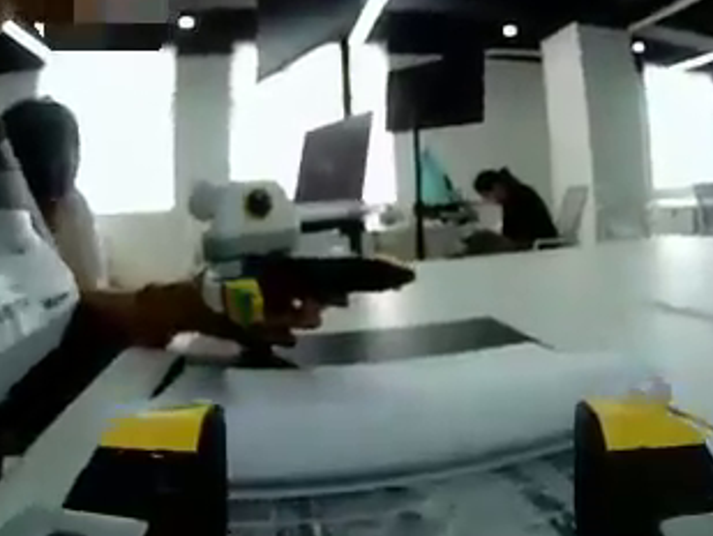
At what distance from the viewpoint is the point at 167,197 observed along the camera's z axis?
4.633m

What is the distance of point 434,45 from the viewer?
15.310ft

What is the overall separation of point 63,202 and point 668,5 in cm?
510.6

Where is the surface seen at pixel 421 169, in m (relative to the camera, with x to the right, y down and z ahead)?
(0.305, -0.462, 2.260)

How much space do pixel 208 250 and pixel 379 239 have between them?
1.981 meters

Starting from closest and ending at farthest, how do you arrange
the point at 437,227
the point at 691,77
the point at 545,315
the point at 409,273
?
the point at 409,273, the point at 545,315, the point at 437,227, the point at 691,77

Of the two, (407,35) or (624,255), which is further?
(407,35)

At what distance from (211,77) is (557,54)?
3.623 m

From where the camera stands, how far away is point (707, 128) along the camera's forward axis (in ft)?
14.718

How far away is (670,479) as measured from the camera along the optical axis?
68 millimetres

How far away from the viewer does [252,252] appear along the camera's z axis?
390mm

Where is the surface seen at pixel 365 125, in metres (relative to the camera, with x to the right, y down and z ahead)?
(0.020, -0.333, 1.116)

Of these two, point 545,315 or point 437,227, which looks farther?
point 437,227

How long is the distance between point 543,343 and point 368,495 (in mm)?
269

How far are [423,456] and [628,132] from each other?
193.90 inches

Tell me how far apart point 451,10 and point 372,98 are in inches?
46.92

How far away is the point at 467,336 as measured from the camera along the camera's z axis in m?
0.472

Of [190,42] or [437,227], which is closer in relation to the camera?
[437,227]

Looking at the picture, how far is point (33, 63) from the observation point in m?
4.198

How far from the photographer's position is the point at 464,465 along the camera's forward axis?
23.0 cm

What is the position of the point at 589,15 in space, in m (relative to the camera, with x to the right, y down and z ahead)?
(2.354, -2.488, 4.028)

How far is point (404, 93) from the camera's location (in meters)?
2.248

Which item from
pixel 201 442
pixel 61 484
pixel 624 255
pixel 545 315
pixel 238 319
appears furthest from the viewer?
pixel 624 255
